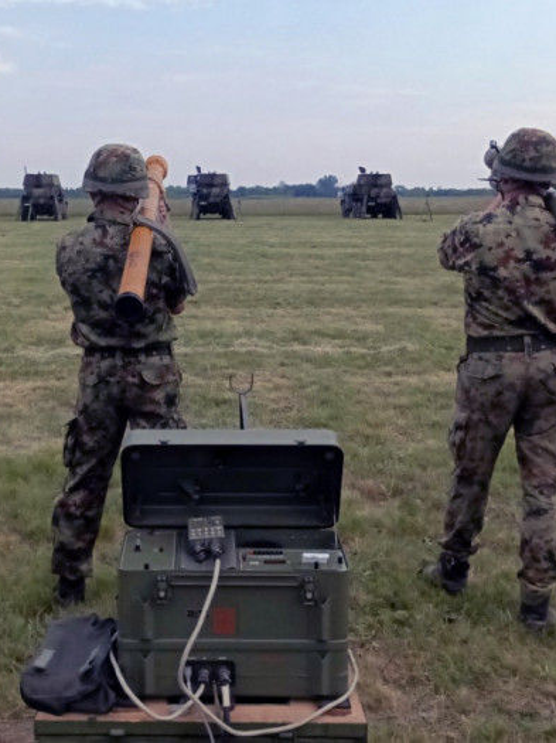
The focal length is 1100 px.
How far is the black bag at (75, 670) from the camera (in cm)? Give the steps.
Edges: (67, 615), (67, 713)
Real size ≈ 26.7 cm
Size in pixels = 713 - 615 = 98 px
Distance = focal length · real size / size in pixels = 1100 · 26.7 / 98 = 299.7 cm
